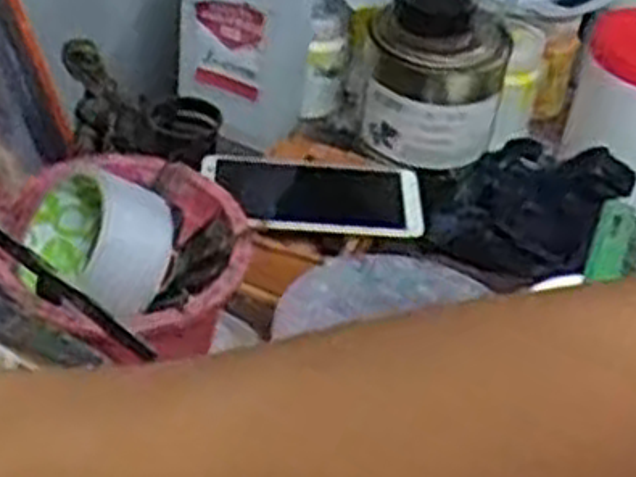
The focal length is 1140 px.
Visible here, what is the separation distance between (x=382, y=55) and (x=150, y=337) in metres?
0.330

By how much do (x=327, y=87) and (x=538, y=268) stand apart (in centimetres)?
25.0

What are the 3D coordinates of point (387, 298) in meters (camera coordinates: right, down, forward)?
(0.047, 0.041, 0.781)

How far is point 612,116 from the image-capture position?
43.54 inches

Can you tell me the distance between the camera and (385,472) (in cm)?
31.2

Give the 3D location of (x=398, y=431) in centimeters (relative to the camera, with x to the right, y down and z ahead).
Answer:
(2.1, 5.1, 31.0)

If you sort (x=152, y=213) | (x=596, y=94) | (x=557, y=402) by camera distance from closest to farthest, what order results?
(x=557, y=402), (x=152, y=213), (x=596, y=94)

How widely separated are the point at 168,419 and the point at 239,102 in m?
0.648

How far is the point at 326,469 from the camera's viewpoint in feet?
1.037

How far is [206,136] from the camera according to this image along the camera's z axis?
87.2 centimetres

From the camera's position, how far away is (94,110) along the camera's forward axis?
2.450 ft

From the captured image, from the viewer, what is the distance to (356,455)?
0.313 metres

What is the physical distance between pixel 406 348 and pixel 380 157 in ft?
1.908

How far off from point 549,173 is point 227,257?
0.325 meters

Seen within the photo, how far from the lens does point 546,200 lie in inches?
34.54

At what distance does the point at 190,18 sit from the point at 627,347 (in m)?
0.676

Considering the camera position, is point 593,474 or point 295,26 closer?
point 593,474

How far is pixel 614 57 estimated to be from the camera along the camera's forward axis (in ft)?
2.840

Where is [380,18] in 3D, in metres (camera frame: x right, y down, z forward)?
(0.047, -0.163, 0.845)

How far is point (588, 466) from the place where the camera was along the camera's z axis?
0.297m

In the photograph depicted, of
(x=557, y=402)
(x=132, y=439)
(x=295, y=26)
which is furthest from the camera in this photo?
(x=295, y=26)

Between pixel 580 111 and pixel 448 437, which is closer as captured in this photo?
pixel 448 437

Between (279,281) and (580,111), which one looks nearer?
(279,281)
